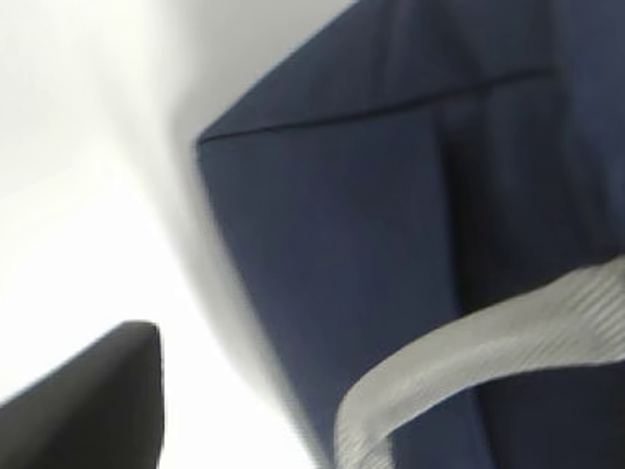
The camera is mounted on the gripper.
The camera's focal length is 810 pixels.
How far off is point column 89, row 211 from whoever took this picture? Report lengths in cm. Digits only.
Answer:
32.3
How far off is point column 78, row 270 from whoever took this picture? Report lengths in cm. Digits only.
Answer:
32.3
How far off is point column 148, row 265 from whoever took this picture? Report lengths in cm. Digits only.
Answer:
32.5
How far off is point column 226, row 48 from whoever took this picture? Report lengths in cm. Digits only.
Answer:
34.1
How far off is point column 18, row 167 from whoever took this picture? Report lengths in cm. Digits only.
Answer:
31.8
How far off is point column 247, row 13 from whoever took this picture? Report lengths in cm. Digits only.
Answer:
34.5
